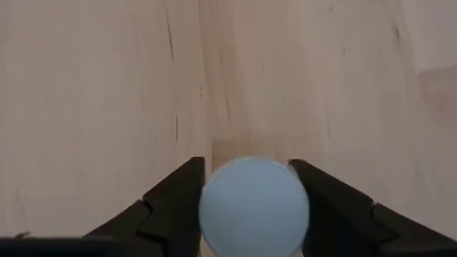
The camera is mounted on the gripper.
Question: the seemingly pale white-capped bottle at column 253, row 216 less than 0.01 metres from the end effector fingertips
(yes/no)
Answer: No.

